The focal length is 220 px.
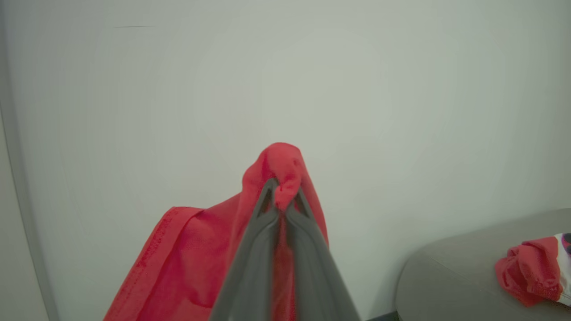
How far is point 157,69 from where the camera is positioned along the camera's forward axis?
40.1cm

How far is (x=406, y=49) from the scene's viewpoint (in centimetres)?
56.4

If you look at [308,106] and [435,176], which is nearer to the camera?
[308,106]

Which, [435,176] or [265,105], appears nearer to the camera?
[265,105]

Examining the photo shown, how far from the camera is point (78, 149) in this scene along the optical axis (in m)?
0.382

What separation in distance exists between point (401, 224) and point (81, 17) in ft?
2.918

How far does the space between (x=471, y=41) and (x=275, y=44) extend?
2.005ft

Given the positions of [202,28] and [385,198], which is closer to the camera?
[202,28]

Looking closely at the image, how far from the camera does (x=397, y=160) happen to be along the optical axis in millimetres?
612

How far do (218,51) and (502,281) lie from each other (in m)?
0.744

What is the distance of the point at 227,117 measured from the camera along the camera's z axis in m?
0.456

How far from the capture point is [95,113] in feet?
1.252

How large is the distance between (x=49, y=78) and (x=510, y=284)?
0.941 meters

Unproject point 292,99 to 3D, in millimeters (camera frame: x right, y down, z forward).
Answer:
(15, -127, 493)

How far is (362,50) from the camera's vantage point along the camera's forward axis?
52.6 centimetres

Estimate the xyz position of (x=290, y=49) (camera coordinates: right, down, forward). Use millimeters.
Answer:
(8, -233, 472)

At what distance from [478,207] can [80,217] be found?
1.145 m

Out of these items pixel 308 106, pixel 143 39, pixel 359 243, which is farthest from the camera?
pixel 359 243

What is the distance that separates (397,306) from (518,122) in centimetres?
78.3

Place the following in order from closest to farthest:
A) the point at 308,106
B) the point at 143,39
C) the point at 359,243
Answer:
the point at 143,39
the point at 308,106
the point at 359,243

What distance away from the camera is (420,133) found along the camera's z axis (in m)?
0.623

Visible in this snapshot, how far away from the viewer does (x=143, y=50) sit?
1.272ft

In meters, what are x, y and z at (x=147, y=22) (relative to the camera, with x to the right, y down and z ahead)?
(-0.253, -0.243, 0.382)
